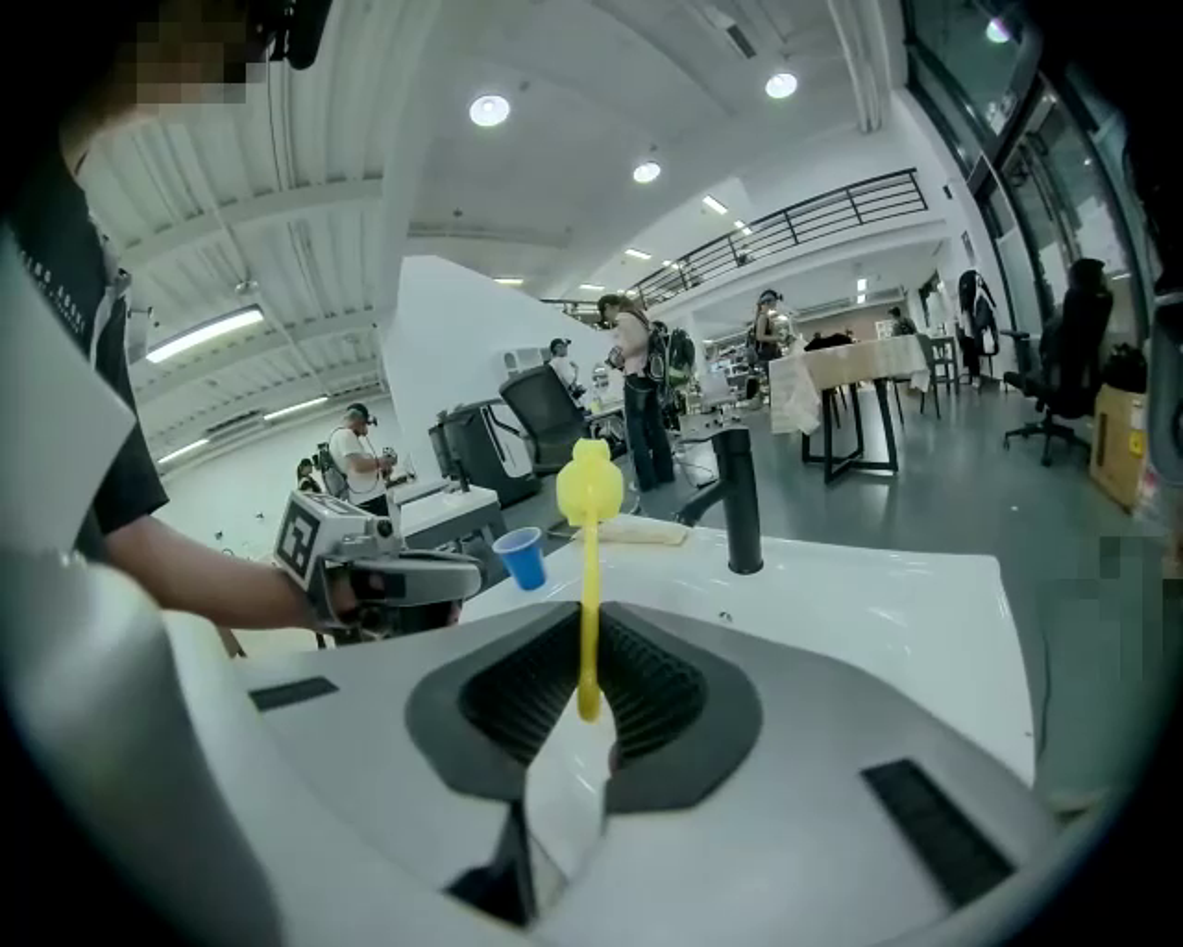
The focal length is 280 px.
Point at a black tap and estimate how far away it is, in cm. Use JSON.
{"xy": [732, 489], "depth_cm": 28.5}
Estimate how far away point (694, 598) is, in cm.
31.0
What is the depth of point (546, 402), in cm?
145.0
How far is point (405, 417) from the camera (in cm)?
261.6
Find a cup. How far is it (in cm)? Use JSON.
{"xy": [520, 548], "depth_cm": 38.2}
